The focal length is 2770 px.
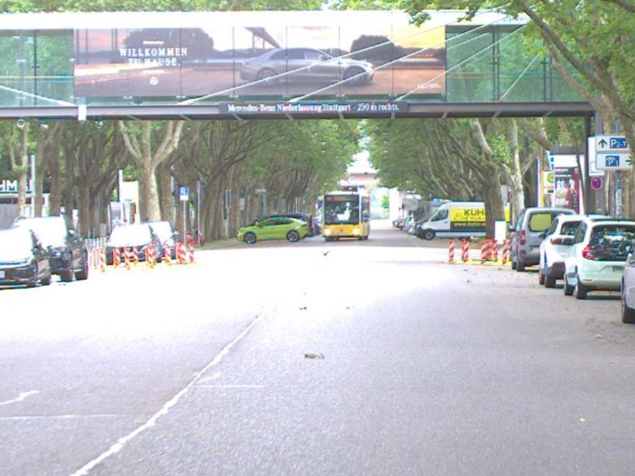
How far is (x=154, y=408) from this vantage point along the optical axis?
22.2 m

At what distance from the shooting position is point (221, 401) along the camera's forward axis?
75.8 feet

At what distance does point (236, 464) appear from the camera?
1735 centimetres

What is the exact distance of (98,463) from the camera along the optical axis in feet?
56.9

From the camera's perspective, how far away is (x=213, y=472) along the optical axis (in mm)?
16807
